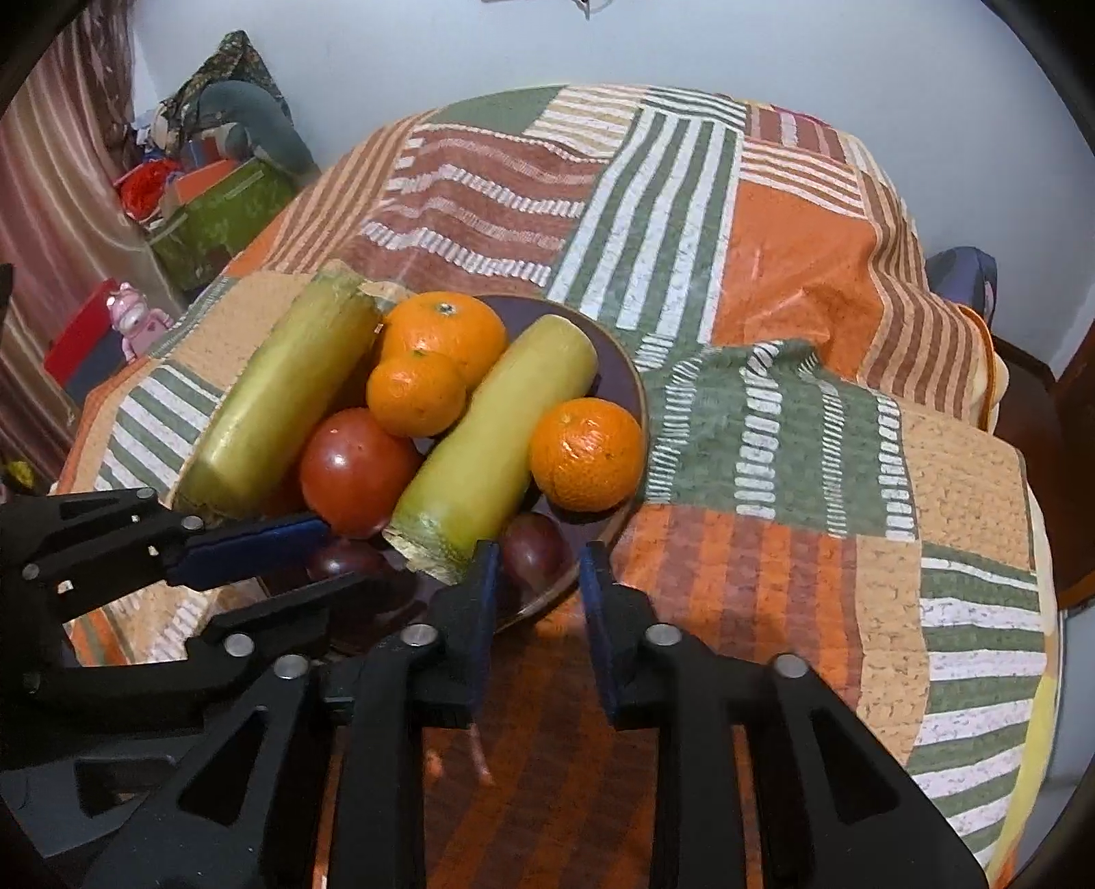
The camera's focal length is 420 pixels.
Input: With fingers that open to 0.07m, is the tangerine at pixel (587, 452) too wide for the gripper to close around it?
A. No B. Yes
Output: A. No
Input: How do I get the dark round plate at pixel (617, 381) to the location of the tangerine at pixel (587, 452)? Answer in camera directions: left/right, up/down, forward/back.
A. 0.018m to the left, 0.029m down and 0.045m back B. 0.018m to the left, 0.029m up and 0.045m back
Output: A. 0.018m to the left, 0.029m down and 0.045m back
